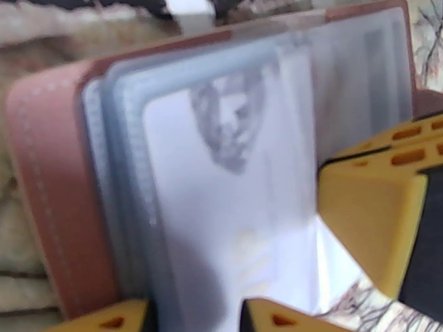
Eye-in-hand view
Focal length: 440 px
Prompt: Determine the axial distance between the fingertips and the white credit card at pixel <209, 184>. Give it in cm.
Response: Approx. 1.7cm

